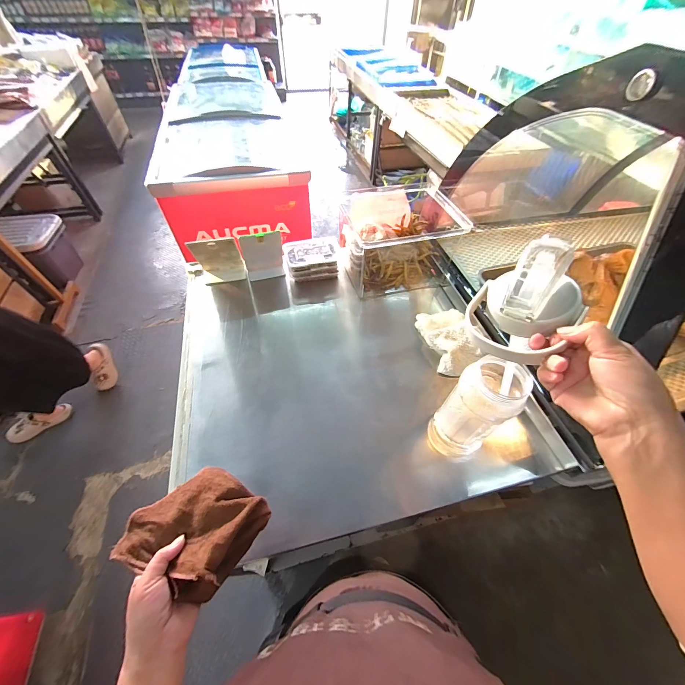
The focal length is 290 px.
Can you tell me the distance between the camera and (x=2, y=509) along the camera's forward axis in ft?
4.324

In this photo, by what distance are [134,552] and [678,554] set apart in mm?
536

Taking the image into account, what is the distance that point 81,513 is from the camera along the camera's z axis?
1323 millimetres

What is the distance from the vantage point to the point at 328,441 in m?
0.612

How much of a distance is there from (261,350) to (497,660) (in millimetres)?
1682

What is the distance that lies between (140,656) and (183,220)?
6.178ft

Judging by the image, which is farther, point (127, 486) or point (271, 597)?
point (127, 486)

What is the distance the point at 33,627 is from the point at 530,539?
200.4 cm

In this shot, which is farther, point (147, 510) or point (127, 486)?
point (127, 486)

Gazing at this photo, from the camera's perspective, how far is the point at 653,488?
0.764 feet

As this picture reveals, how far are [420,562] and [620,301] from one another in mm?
1535

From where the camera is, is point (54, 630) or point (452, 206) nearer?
point (452, 206)

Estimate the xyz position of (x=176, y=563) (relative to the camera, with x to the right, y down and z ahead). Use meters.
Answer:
(-0.198, 0.263, 0.350)

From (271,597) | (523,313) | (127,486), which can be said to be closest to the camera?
(523,313)

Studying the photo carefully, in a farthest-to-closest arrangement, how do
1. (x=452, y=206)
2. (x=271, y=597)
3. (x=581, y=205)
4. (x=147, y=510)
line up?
(x=271, y=597) → (x=581, y=205) → (x=452, y=206) → (x=147, y=510)

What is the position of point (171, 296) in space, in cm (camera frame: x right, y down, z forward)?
(-135.0, -36.5, 231.3)

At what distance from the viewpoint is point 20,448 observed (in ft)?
4.797

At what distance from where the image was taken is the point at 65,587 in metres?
1.178

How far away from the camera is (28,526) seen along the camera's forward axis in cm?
131.7

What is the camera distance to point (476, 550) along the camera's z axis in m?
1.400

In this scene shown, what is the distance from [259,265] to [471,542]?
62.18 inches

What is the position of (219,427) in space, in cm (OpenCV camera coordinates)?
(-25.7, 17.7, 61.3)

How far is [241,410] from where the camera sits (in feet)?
2.094
